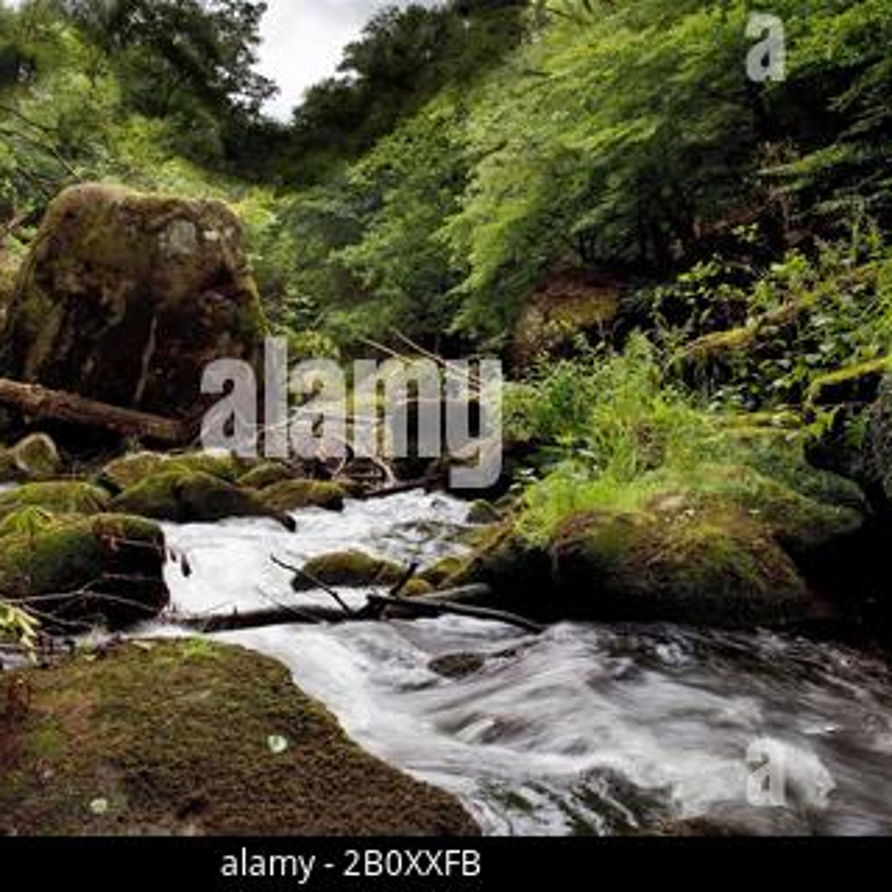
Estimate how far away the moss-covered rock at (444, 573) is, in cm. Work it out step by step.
Endpoints: (423, 580), (466, 559)
True size ≈ 28.8 cm
Size in pixels = sqrt((466 - 423)^2 + (580 - 559)^2) = 48 px
Focal length ≈ 910 px
Distance = focal length * true size / size in pixels = 910 * 28.8 / 48 = 546.0 cm
